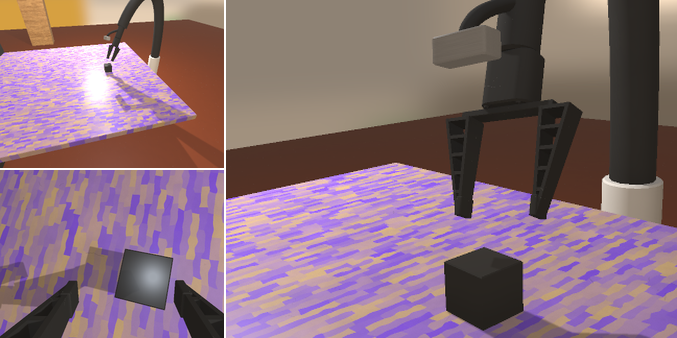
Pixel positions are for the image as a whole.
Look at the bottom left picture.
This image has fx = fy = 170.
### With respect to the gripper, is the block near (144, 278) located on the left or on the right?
right

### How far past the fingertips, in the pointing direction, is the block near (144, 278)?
roughly 3.7 cm

